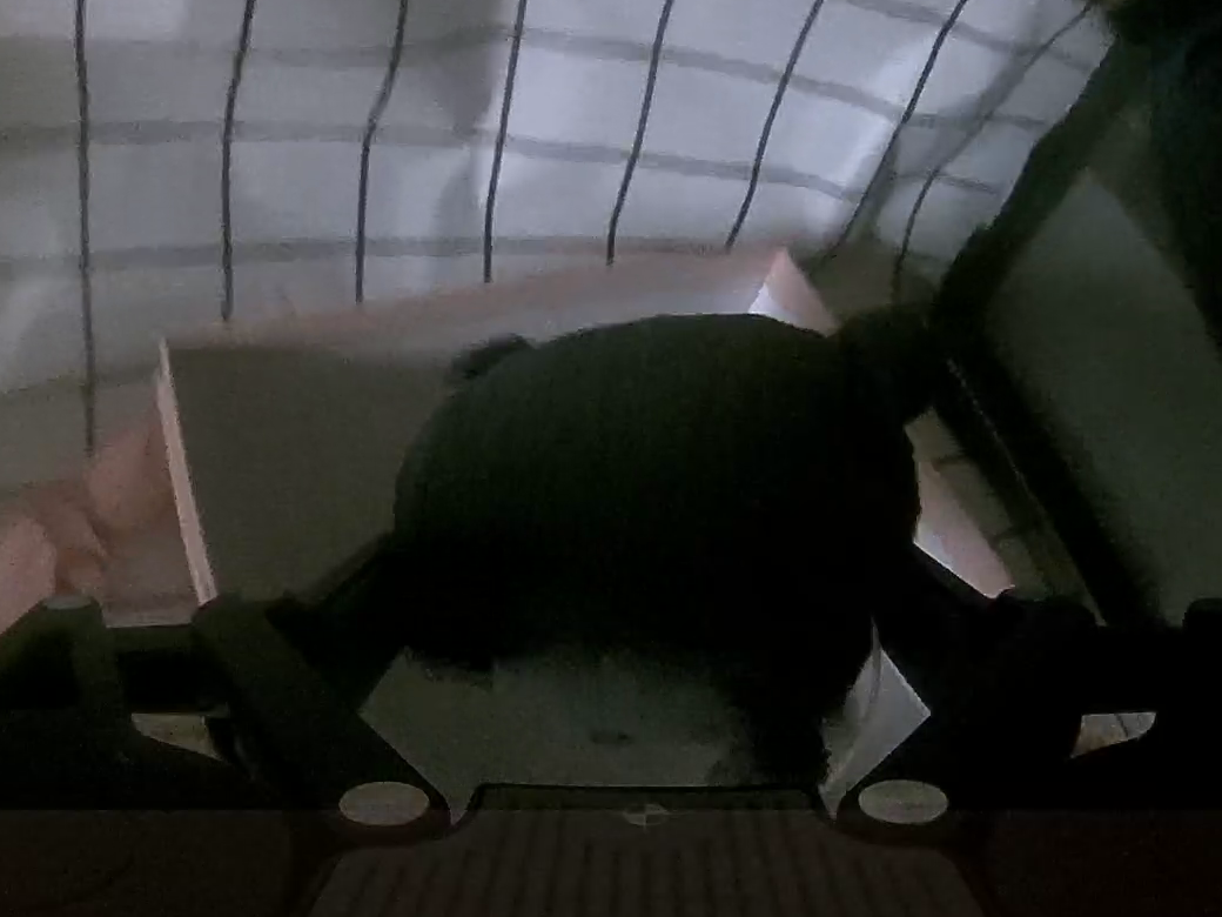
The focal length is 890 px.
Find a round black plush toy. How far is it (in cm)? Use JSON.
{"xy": [652, 489], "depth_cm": 10.6}
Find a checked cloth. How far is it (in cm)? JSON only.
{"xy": [288, 89], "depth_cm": 24.3}
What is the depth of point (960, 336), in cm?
36.8
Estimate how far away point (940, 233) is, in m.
0.372
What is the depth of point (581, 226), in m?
0.326
